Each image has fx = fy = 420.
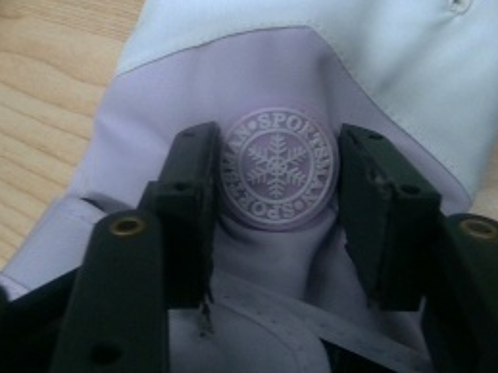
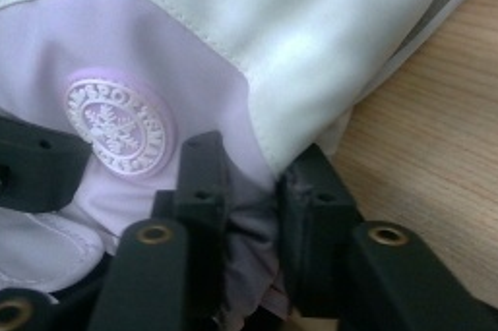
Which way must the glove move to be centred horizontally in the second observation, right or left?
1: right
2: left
1
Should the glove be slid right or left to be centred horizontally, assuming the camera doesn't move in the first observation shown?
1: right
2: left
2
